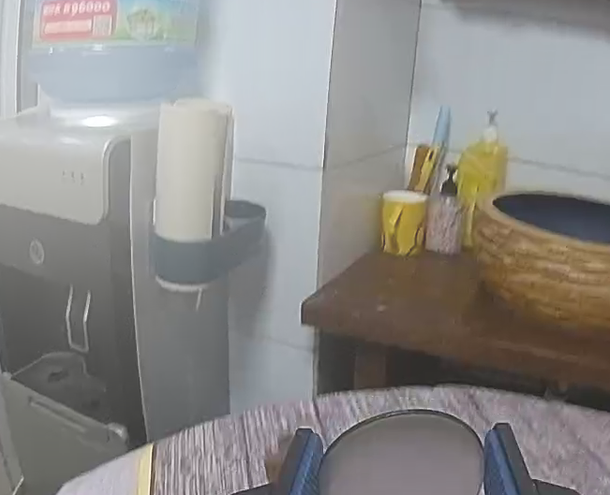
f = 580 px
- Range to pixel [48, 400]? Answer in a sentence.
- From the viewpoint of this photo, pixel [48, 400] is 830 mm away.
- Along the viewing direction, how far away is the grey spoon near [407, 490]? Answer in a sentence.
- Measured from the camera, the grey spoon near [407, 490] is 109 mm away.
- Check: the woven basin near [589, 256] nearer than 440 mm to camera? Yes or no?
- No
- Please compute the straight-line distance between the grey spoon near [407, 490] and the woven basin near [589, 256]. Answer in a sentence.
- The segment joining the grey spoon near [407, 490] and the woven basin near [589, 256] has a length of 656 mm.
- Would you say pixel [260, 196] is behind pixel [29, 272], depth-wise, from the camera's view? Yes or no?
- Yes
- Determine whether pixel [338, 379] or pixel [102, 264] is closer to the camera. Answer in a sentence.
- Between pixel [338, 379] and pixel [102, 264], the lens is nearest to pixel [102, 264].
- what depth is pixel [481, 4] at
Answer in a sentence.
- Measured from the camera, pixel [481, 4] is 1040 mm away.
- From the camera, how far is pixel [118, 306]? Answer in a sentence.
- Relative to the camera, pixel [118, 306] sits at a depth of 726 mm.
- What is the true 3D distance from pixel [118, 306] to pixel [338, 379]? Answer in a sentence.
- distance from pixel [118, 306] to pixel [338, 379] is roughly 411 mm
